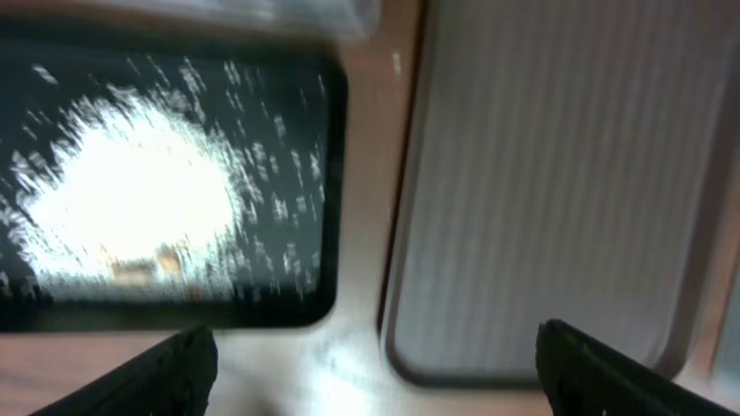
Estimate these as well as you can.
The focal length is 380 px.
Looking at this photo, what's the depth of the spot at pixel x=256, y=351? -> 11.5 inches.
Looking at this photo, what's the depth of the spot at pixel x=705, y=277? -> 13.8 inches.
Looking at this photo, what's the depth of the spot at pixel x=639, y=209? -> 13.1 inches.
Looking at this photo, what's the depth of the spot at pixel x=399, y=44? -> 11.0 inches.
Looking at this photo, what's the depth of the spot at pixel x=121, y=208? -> 10.1 inches.
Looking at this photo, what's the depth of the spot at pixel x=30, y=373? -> 10.4 inches.
